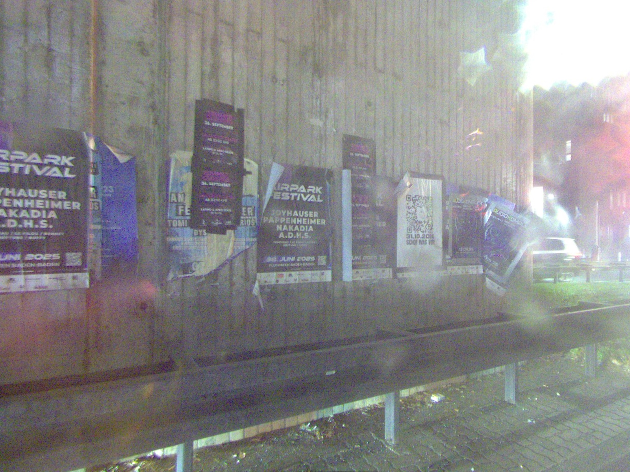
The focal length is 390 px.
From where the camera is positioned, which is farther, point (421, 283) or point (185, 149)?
point (421, 283)

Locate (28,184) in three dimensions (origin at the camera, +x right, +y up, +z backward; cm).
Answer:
(-148, 26, -213)

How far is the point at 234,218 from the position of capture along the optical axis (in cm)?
266

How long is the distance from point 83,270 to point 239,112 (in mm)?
1329

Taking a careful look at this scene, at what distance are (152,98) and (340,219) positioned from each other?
4.85 feet

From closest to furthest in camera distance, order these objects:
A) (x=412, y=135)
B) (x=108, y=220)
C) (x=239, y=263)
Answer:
(x=108, y=220)
(x=239, y=263)
(x=412, y=135)

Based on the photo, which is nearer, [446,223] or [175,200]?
[175,200]

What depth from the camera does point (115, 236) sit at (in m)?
2.38

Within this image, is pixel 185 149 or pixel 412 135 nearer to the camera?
pixel 185 149

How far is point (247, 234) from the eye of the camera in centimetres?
270

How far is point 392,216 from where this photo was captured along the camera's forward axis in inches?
130

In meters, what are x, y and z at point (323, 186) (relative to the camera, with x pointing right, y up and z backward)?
(0.07, 0.36, -2.95)

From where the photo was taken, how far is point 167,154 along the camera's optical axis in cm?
247

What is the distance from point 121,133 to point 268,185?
3.07ft

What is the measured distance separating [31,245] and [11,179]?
337 mm

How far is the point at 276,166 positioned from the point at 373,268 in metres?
1.14

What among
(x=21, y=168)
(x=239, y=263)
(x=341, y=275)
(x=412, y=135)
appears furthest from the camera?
(x=412, y=135)

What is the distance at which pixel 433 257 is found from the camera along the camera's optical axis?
3522mm

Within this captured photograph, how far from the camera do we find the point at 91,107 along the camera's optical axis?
7.42 ft

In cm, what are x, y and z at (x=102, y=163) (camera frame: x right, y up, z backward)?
(-124, 41, -237)

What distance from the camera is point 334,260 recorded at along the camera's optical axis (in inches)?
119

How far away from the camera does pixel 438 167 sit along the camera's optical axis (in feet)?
11.8

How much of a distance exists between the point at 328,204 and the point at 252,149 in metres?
0.71
